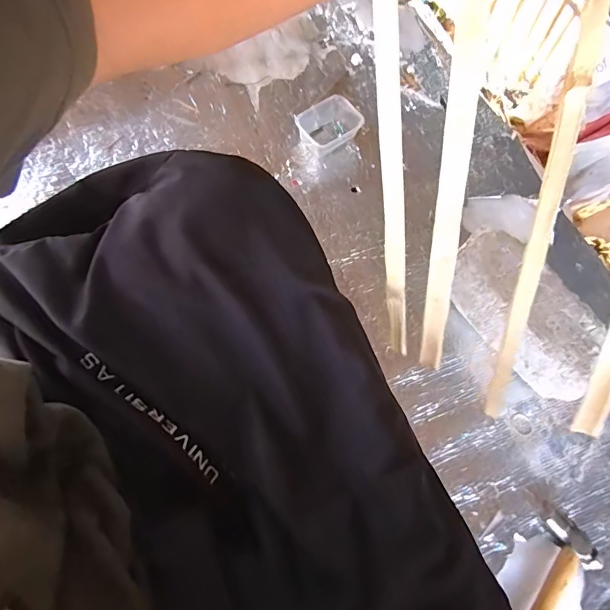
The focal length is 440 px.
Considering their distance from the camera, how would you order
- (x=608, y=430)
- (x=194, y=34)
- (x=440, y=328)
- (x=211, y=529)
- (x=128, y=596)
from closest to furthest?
(x=194, y=34) → (x=128, y=596) → (x=211, y=529) → (x=440, y=328) → (x=608, y=430)

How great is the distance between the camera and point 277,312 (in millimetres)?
452

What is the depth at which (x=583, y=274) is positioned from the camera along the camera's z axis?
2.293 ft

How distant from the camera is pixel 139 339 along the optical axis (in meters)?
0.436

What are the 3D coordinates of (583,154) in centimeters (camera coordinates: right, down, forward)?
(76.1, -41.3, 112.9)

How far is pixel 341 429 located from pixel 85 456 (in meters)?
0.226

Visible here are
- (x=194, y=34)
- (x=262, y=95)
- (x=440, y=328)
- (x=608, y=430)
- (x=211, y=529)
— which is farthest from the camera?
(x=262, y=95)

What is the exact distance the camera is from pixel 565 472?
600mm

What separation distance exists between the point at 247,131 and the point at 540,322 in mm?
569

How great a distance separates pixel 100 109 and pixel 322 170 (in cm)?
40.4

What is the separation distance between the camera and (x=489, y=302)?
1.920 feet

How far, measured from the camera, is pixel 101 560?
1.217ft

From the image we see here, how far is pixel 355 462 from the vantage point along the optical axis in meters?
0.429

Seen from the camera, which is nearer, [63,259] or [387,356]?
[63,259]

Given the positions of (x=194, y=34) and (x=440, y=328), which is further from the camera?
(x=440, y=328)

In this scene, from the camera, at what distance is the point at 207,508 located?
42.3cm

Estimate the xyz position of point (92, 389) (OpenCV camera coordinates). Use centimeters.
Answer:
(-19.7, 7.7, 43.0)

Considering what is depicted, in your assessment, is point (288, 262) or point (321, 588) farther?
point (288, 262)

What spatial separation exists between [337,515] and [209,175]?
355 millimetres

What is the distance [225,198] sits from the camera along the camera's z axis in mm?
451

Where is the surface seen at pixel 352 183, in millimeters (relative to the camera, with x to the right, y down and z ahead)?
(82, -214, 743)

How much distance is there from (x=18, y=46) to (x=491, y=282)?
0.553 meters

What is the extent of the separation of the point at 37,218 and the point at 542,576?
2.396 feet
